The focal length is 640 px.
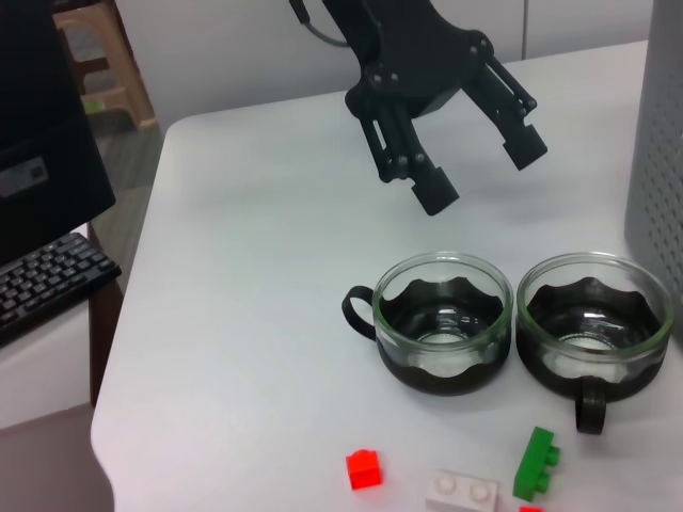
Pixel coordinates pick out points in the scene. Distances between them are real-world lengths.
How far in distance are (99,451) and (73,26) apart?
2071 mm

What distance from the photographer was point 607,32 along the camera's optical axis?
0.664m

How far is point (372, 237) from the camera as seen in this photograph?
466mm

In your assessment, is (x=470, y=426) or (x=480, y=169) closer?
(x=470, y=426)

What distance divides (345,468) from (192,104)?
0.482 m

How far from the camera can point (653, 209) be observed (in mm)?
360

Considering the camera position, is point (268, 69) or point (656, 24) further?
point (268, 69)

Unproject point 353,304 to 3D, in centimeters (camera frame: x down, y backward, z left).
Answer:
(2.9, -41.8, -0.4)

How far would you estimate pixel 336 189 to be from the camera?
51.9 centimetres

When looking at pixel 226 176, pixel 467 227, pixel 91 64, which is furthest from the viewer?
pixel 91 64

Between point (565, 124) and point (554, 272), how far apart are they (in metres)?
0.230

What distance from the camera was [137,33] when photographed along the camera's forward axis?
64.4 cm

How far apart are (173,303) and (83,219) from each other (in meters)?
0.360

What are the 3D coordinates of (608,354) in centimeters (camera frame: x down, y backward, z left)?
(4.4, -30.5, -12.2)

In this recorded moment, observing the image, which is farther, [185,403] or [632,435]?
[185,403]

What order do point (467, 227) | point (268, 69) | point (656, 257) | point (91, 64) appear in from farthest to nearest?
point (91, 64), point (268, 69), point (467, 227), point (656, 257)

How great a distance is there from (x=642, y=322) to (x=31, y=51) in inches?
22.40

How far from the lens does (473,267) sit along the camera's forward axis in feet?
1.215

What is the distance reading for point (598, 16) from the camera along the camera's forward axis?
654 millimetres

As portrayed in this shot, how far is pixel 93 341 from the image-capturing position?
725mm

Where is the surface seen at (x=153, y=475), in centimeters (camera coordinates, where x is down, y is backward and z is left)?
(11.3, -34.2, 10.2)

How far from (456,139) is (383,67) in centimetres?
21.5

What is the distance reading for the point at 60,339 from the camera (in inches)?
28.57
